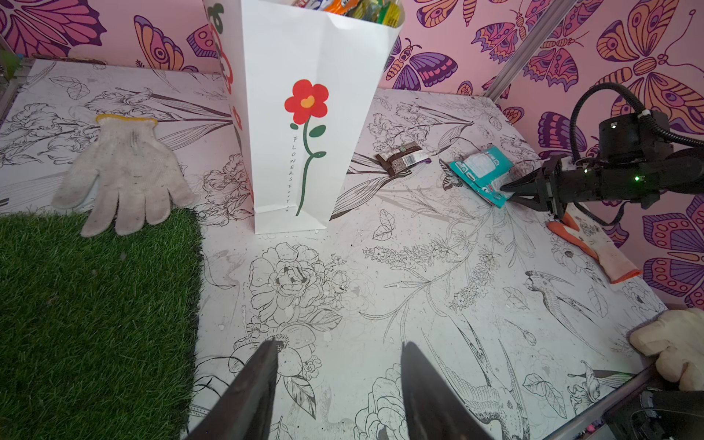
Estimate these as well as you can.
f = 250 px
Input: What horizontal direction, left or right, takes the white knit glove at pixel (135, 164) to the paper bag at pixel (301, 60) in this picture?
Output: Right.
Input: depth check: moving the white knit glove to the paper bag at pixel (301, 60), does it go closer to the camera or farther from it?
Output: Closer.
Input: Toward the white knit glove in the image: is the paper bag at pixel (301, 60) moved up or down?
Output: Down.
